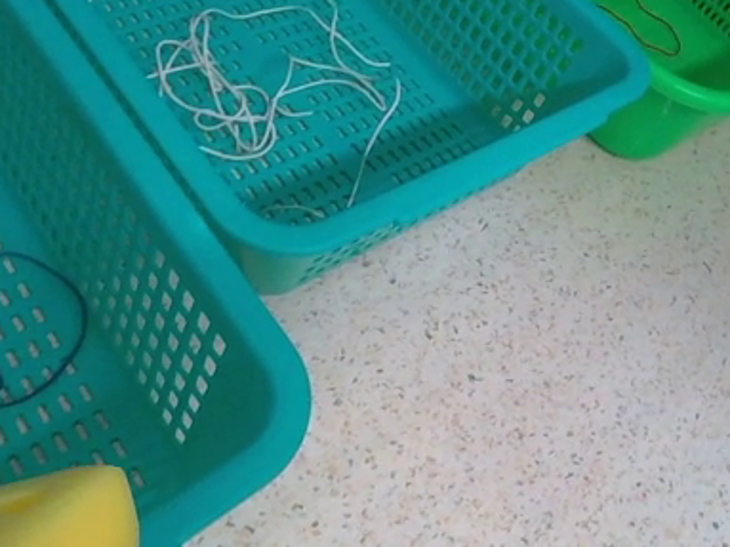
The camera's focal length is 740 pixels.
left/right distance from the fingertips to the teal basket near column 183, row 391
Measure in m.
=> Left by 0.104 m.
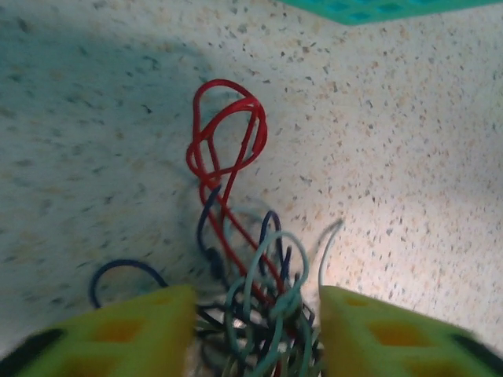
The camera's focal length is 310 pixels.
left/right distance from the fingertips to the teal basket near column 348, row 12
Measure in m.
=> Right by 0.034 m.
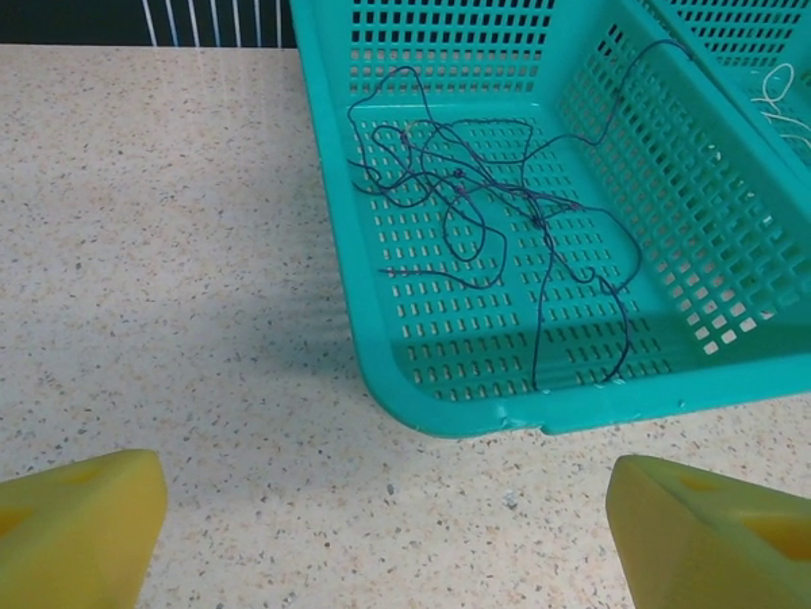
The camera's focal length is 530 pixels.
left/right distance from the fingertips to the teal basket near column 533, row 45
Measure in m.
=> Right by 0.120 m.
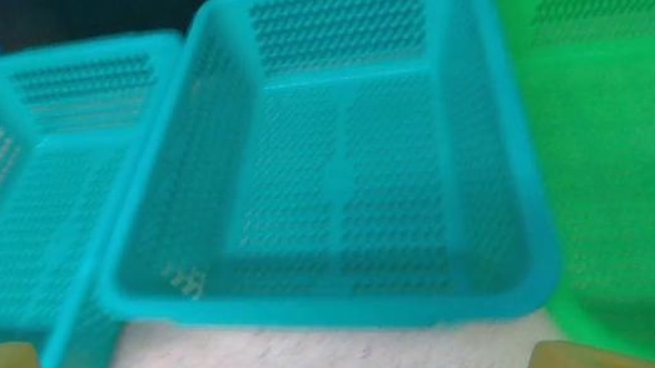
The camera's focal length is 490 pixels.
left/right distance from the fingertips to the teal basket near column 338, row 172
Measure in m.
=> Right by 0.054 m.
